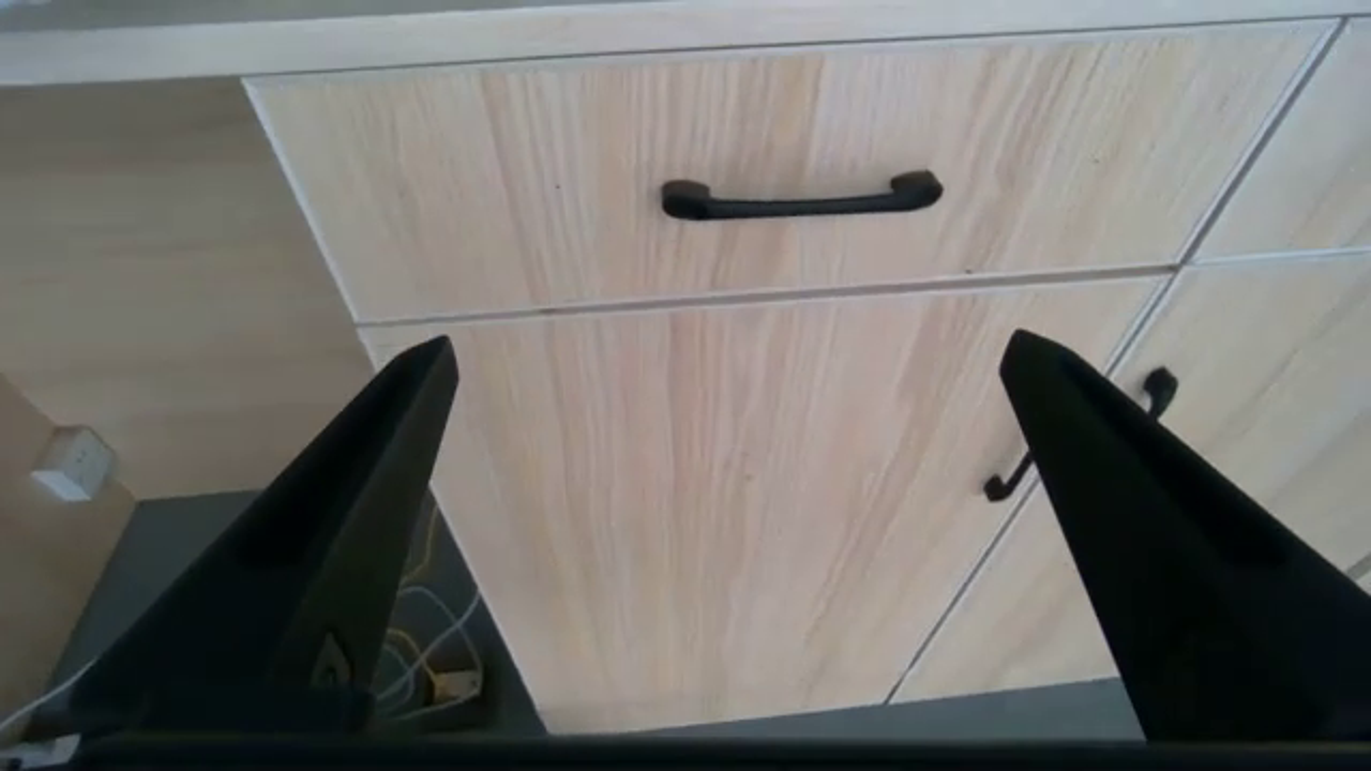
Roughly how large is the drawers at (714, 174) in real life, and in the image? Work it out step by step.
Physical size: about 46.4 cm
Edge pixels: (307, 199), (1246, 142)
Size in pixels = sqrt((1246 - 307)^2 + (199 - 142)^2) = 941 px
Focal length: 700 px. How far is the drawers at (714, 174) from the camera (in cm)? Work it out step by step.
Distance from the camera = focal length * physical size / size in pixels = 700 * 46.4 / 941 = 34.5 cm
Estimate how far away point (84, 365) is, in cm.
88.7
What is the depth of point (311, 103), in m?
0.28
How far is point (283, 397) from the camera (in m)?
0.98
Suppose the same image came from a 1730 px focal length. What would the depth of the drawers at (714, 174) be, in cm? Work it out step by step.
Distance from the camera = focal length * physical size / size in pixels = 1730 * 46.4 / 941 = 85.3 cm
